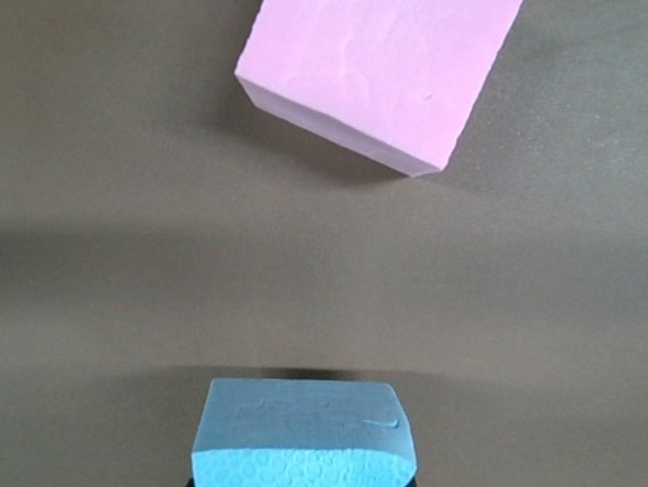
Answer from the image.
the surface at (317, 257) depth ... 21.9cm
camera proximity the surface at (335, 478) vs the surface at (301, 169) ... the surface at (335, 478)
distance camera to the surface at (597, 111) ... 21.5cm
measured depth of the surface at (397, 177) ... 21.7cm
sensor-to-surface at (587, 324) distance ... 22.2cm
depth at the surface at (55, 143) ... 21.6cm
